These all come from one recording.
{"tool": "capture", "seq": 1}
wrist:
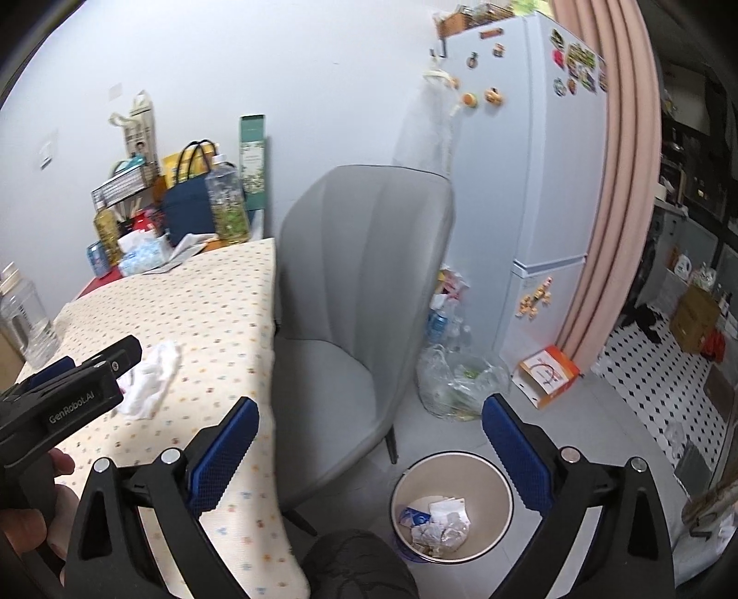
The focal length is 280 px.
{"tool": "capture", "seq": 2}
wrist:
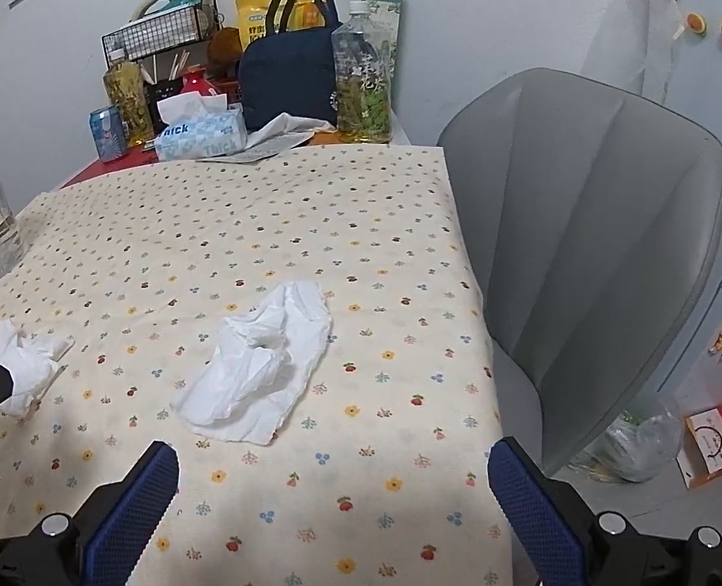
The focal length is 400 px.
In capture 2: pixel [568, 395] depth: 48.4 cm
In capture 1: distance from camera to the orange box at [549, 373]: 103.1 cm
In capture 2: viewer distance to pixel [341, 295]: 29.4 cm
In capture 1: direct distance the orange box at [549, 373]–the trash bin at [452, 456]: 79.9 cm
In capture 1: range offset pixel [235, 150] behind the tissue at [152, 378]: 57.1 cm
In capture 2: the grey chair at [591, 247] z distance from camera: 47.9 cm
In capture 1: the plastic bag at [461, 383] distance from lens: 94.5 cm
